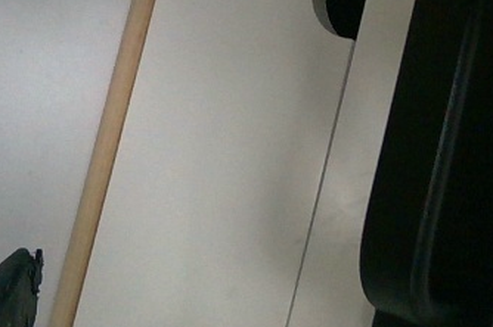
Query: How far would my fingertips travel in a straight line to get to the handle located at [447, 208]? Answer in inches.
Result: 1.8 inches
